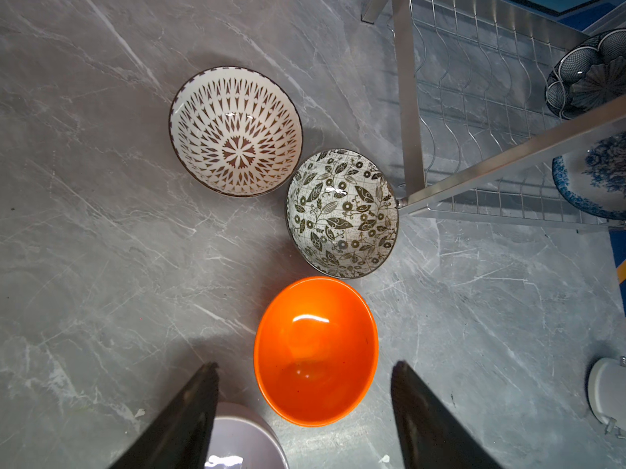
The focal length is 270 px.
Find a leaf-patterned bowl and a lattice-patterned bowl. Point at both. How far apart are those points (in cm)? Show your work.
Leaf-patterned bowl: at (342, 213), depth: about 30.2 cm
Lattice-patterned bowl: at (235, 131), depth: about 27.6 cm
Offset in the image plane: about 13.7 cm
Depth offset = 30.2 - 27.6 = 2.6 cm
Total distance = sqrt(offset in the image plane^2 + depth offset^2) = sqrt(13.7^2 + 2.6^2) = 13.9 cm
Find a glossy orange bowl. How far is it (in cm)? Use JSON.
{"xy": [315, 351], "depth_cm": 26.5}
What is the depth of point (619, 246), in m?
0.509
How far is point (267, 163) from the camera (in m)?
0.276
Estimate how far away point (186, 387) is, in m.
0.081
